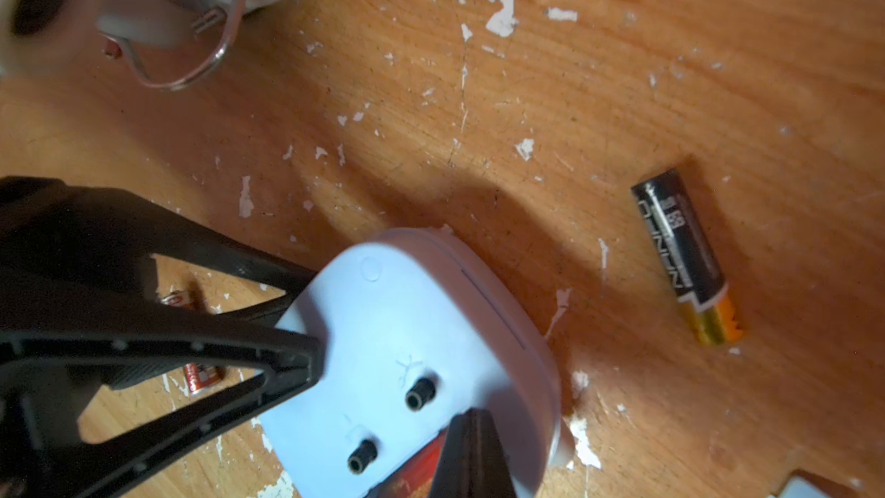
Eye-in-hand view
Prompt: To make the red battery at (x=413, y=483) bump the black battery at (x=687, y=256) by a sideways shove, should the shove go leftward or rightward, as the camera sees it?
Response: rightward

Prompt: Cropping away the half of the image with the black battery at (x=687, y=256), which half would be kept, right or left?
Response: left

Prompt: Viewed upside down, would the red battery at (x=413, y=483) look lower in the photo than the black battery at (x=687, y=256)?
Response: no

